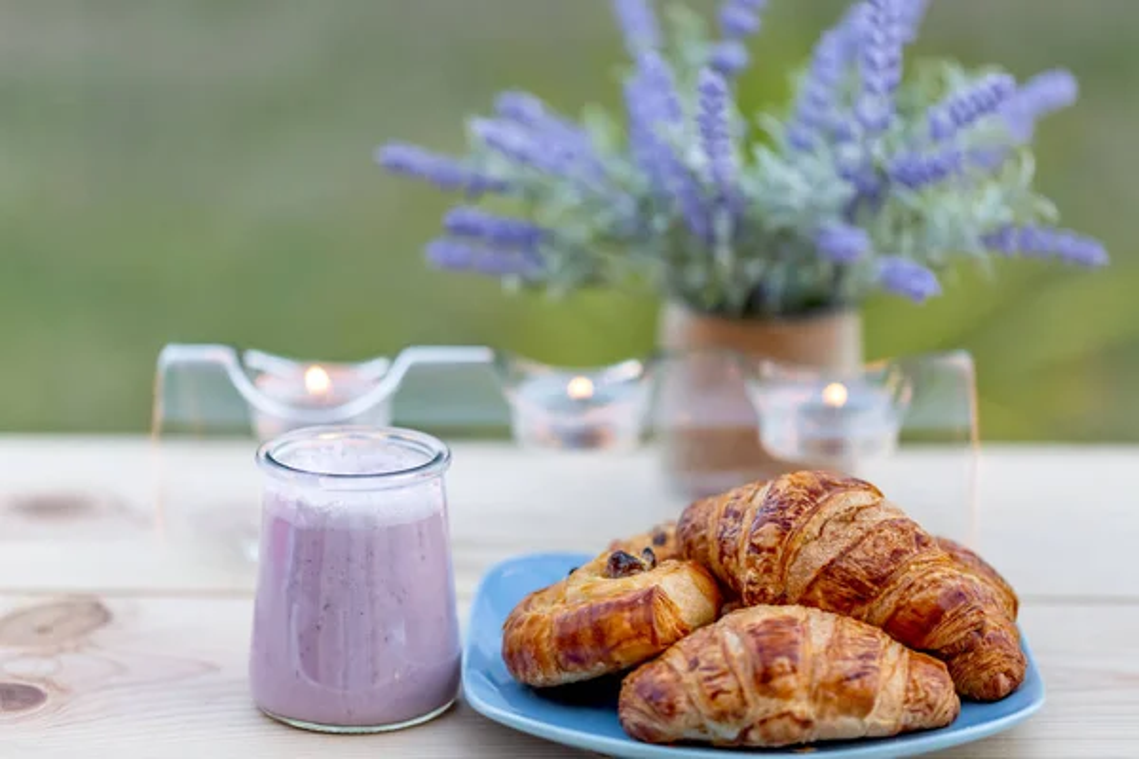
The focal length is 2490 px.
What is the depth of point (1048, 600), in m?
0.870
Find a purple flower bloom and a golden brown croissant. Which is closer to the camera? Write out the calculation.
Purple flower bloom: pixel (653, 143), depth ≈ 91.4 cm
Golden brown croissant: pixel (857, 572), depth ≈ 72.8 cm
Depths: 72.8 < 91.4
Closer: golden brown croissant
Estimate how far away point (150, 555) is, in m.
0.908
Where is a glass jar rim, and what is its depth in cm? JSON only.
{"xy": [355, 479], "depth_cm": 73.0}
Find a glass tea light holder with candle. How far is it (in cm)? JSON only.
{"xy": [564, 420], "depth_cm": 93.1}
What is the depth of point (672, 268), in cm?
94.4
